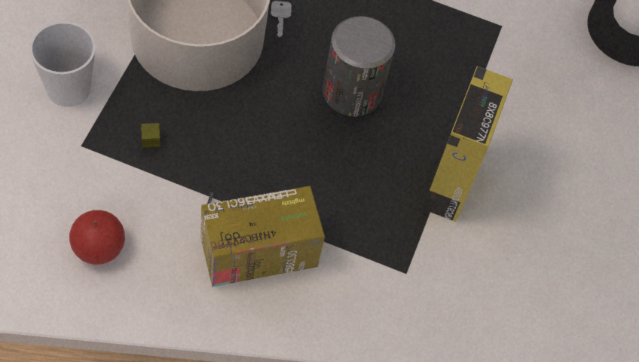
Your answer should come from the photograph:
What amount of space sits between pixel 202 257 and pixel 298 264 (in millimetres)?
108

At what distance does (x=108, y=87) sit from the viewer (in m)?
1.425

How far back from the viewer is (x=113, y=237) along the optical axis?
1.274 meters

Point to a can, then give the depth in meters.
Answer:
(358, 65), 1.346 meters

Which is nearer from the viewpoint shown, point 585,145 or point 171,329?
point 171,329

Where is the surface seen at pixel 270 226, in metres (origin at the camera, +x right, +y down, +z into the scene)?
(-0.053, 0.049, 1.267)

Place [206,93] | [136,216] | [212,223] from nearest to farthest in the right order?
[212,223] < [136,216] < [206,93]

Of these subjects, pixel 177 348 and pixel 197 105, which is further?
pixel 197 105

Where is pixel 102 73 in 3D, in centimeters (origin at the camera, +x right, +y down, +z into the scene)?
(-26.4, -13.0, 143.4)

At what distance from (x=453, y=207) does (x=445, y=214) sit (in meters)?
0.022

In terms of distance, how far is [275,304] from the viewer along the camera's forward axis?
130.7 centimetres

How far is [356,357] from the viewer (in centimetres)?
128.5

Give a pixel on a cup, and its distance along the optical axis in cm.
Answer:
[64,56], 140.4 cm

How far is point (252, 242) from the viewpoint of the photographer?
1.255m

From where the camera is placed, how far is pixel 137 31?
4.550ft

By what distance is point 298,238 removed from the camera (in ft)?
4.144

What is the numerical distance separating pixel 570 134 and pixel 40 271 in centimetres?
65.6

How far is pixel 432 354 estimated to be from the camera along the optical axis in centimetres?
129.6

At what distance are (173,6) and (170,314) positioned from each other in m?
0.418
